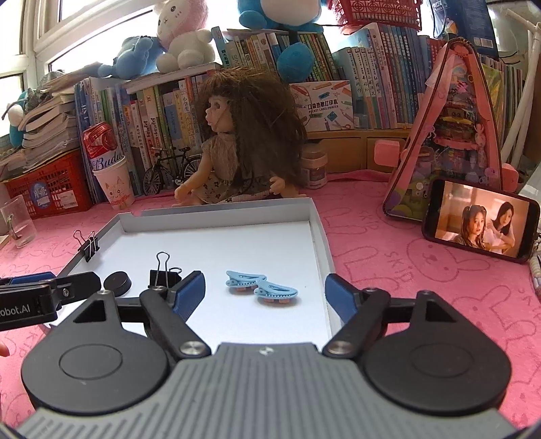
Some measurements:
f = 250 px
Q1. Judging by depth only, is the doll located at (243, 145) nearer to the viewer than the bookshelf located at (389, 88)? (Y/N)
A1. Y

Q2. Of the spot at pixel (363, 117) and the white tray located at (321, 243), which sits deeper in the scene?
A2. The spot at pixel (363, 117) is more distant.

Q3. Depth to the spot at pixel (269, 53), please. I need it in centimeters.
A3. The spot at pixel (269, 53) sits about 44.4 cm away.

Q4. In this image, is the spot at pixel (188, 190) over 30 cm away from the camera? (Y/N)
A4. Y

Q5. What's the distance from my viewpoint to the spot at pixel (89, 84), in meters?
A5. Close to 0.395 m.

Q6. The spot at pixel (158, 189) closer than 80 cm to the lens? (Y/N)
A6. Y

